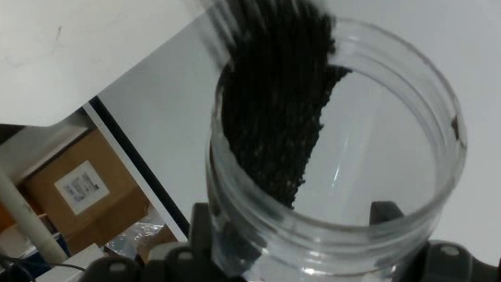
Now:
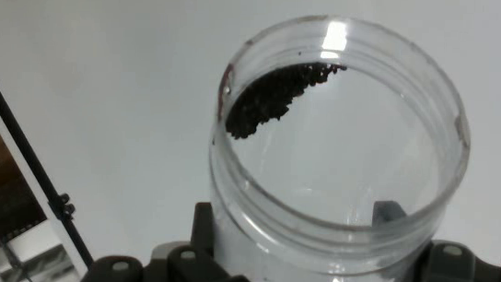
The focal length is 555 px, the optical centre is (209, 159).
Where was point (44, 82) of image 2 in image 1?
[198, 171]
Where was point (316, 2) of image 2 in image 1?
[449, 41]
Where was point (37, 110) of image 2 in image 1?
[195, 197]
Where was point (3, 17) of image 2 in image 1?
[156, 121]
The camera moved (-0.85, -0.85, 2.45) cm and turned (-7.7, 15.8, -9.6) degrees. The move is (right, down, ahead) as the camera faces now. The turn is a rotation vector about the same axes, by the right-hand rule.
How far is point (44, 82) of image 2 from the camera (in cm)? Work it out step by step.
Match in image 1: (198, 171)
Lens distortion: small
Corrected for the turn = (198, 171) rotated by (7.7, -15.8, 9.6) degrees = (44, 79)
Shift in y = 79 − 82 = -3 px, too small to triangulate
Depth ≈ 95.1 cm
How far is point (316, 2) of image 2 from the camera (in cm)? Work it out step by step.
Match in image 1: (449, 41)
Lens distortion: small
Corrected for the turn = (449, 41) rotated by (7.7, -15.8, 9.6) degrees = (309, 1)
Shift in x = 309 − 316 = -7 px, too small to triangulate
Depth ≈ 86.7 cm
